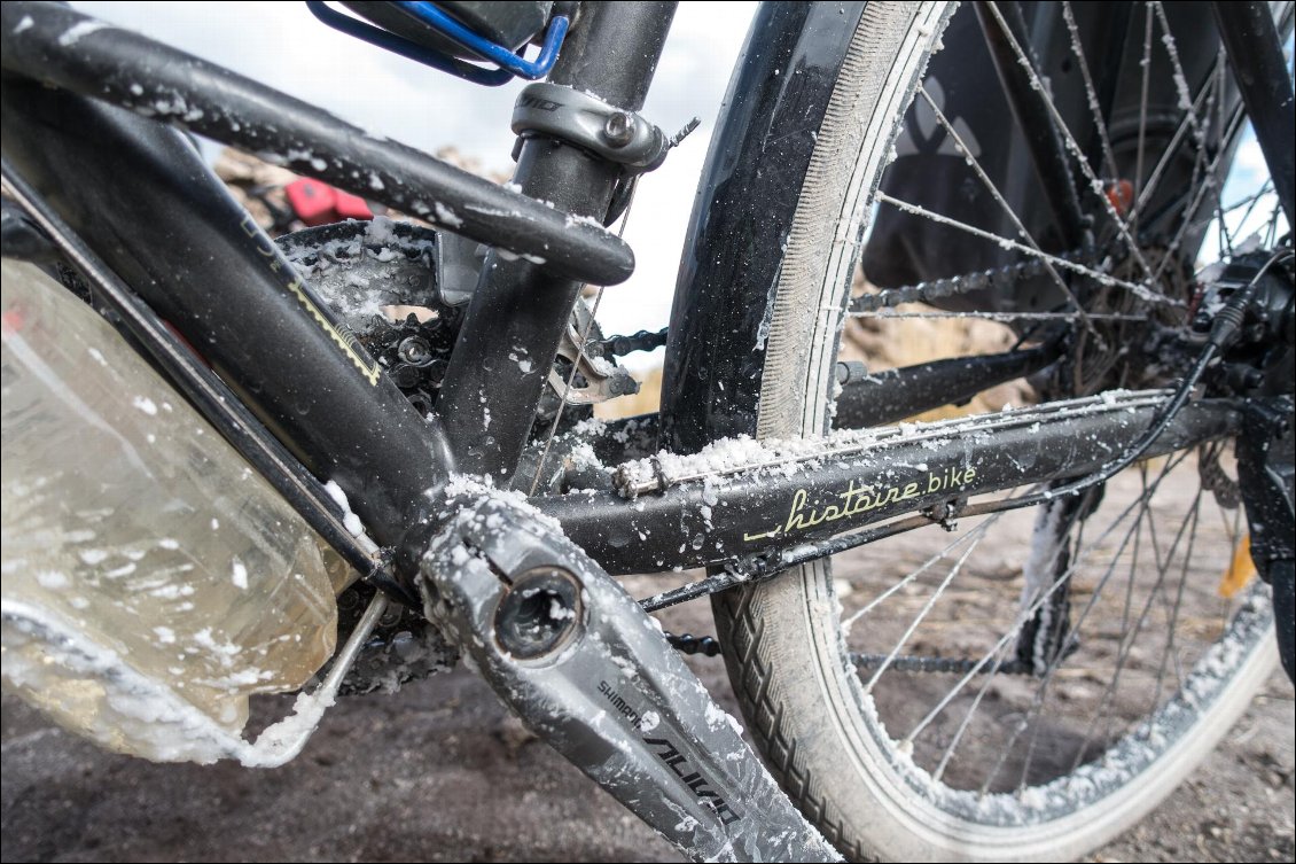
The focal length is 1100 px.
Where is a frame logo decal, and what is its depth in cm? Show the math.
Position in the image: (865, 499)
Edge pixels: (743, 536), (976, 471)
Span in the image = √((976 − 743)² + (536 − 471)²) = 242 px
Real span ≈ 8.4 cm
Depth = focal length × real span / span in the image = 1100 × 8.4 / 242 = 38.2 cm
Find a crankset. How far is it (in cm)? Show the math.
Position in the image: (601, 682)
Edge pixels: (446, 522), (827, 861)
Span in the image = √((827 − 446)² + (861 − 522)²) = 510 px
Real span ≈ 15.0 cm
Depth = focal length × real span / span in the image = 1100 × 15.0 / 510 = 32.4 cm
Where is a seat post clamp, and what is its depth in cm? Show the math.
Position in the image: (590, 126)
Edge pixels: (517, 99), (665, 153)
Span in the image = √((665 − 517)² + (153 − 99)²) = 158 px
Real span ≈ 4.6 cm
Depth = focal length × real span / span in the image = 1100 × 4.6 / 158 = 32.0 cm
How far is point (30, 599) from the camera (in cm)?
27.4
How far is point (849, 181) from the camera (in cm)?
37.1
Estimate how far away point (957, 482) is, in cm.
40.1
